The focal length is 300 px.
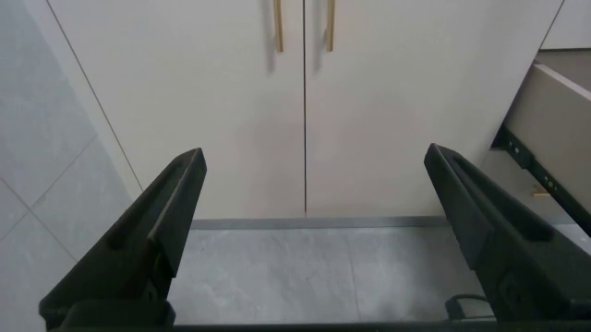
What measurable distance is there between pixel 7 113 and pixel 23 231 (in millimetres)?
181

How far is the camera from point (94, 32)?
48.1 centimetres

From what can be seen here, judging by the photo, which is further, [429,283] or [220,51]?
[429,283]

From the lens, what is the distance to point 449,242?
862mm

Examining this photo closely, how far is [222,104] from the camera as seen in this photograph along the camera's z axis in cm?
57.5

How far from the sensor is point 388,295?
747 mm

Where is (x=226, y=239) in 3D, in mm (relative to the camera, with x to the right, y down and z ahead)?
(-202, 207, 886)

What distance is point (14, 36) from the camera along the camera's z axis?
0.436 metres

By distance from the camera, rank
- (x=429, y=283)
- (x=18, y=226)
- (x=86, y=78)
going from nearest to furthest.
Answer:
(x=18, y=226) < (x=86, y=78) < (x=429, y=283)

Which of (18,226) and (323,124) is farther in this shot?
(323,124)

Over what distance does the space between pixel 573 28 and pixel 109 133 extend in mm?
880

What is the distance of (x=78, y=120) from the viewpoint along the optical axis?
557mm

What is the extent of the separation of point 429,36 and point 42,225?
72.2 cm

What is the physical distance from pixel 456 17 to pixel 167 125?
1.841 feet

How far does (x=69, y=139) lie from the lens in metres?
0.537

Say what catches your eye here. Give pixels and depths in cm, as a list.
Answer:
- cabinet doors (388, 110): 59.0 cm

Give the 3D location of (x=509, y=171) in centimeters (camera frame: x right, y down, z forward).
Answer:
(52.2, 0.3, 71.0)

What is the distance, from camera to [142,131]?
2.005 feet
